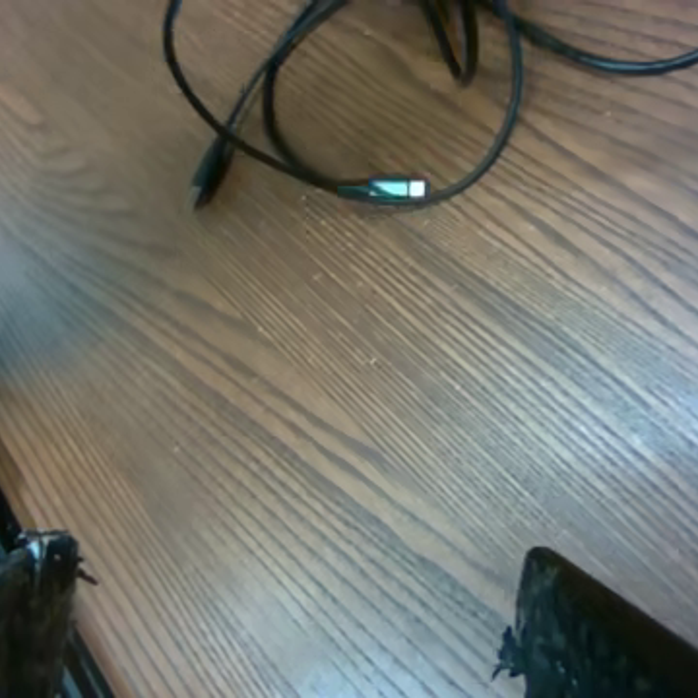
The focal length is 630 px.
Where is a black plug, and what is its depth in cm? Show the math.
Position in the image: (210, 175)
Edge pixels: (194, 205), (226, 141)
Size in the image = sqrt((226 - 194)**2 + (205 - 141)**2) = 72 px
True size ~ 4.2 cm
Depth = focal length * true size / size in the image = 630 * 4.2 / 72 = 36.8 cm
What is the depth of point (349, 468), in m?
0.30
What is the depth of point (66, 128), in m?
0.46
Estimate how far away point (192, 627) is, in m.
0.33
